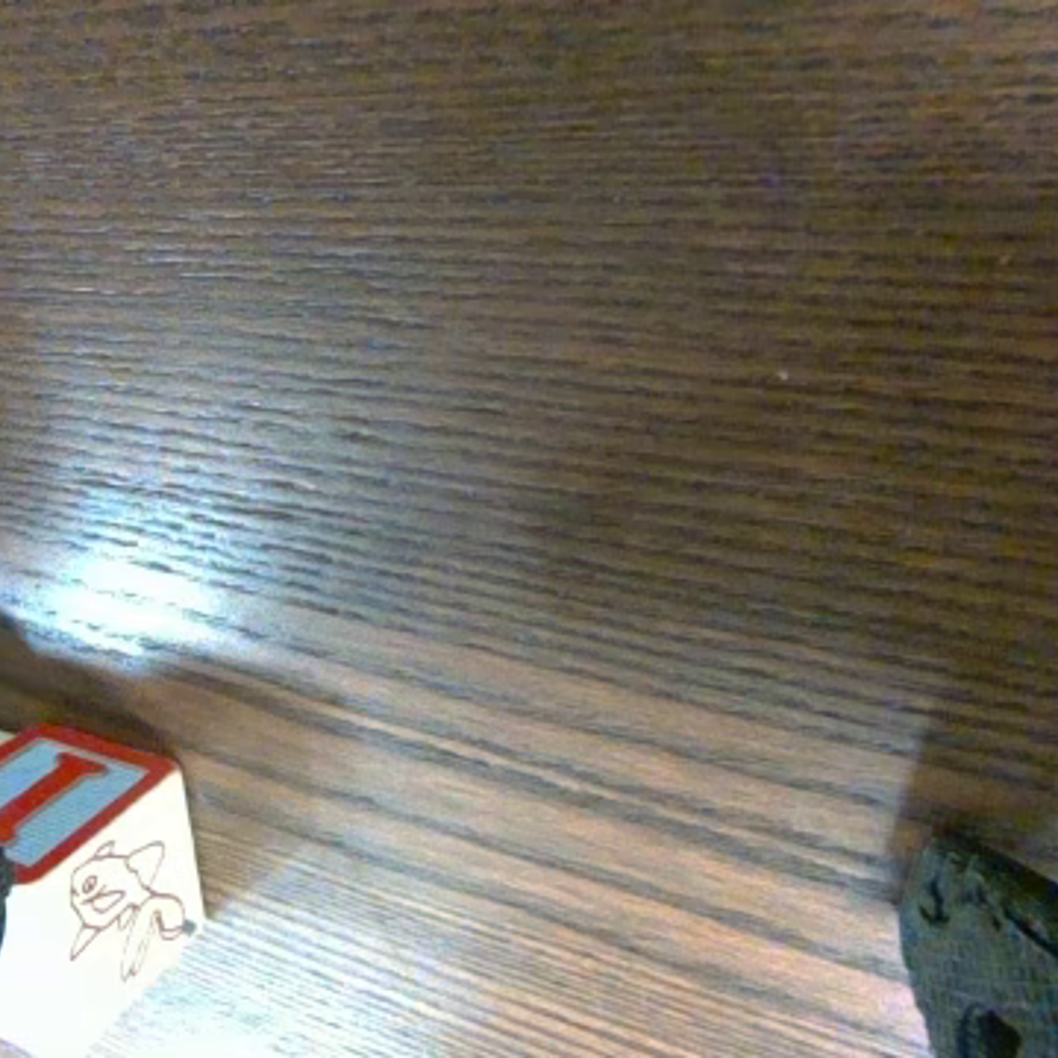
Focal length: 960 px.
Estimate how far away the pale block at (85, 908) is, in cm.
14.1
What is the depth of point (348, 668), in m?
0.123
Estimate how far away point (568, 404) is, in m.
0.099
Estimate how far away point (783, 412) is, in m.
0.090
